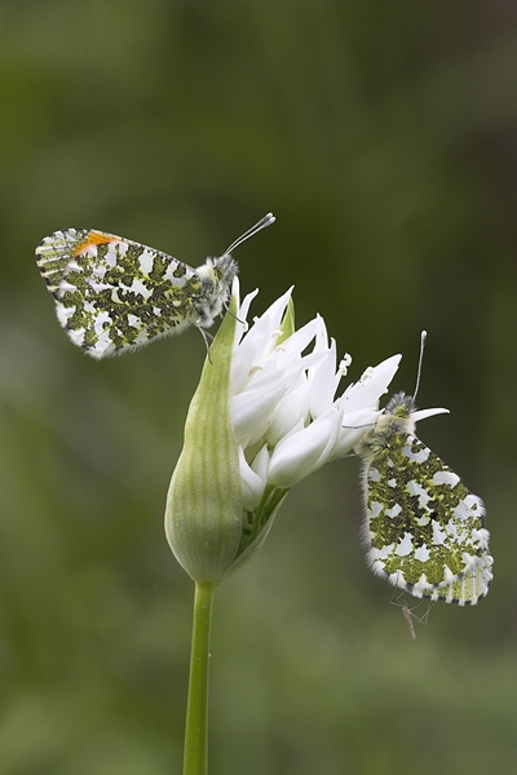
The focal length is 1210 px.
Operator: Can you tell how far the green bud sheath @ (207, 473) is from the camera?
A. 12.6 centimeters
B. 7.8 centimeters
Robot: A
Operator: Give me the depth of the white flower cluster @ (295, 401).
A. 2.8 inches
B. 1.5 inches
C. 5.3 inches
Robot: C
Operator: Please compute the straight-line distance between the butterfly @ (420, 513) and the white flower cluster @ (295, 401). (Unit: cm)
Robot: 2.2 centimeters
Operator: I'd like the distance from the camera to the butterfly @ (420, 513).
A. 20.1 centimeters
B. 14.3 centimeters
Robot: B
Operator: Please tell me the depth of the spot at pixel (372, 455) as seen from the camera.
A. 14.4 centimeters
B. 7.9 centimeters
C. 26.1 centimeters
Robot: A
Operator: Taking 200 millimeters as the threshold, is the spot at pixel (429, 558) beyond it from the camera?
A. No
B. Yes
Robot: A
